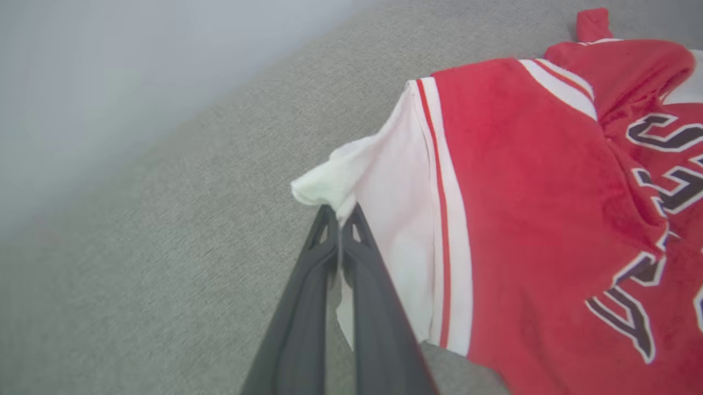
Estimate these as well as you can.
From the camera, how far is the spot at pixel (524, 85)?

The camera is 171 mm from the spot at pixel (524, 85).

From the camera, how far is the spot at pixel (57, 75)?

The camera is 266 mm from the spot at pixel (57, 75).

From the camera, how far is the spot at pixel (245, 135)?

The camera is 237 mm from the spot at pixel (245, 135).

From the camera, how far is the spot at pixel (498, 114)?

The camera is 170 mm from the spot at pixel (498, 114).

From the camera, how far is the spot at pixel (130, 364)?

The camera is 162 mm from the spot at pixel (130, 364).

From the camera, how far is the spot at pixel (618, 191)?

The camera is 144 mm from the spot at pixel (618, 191).

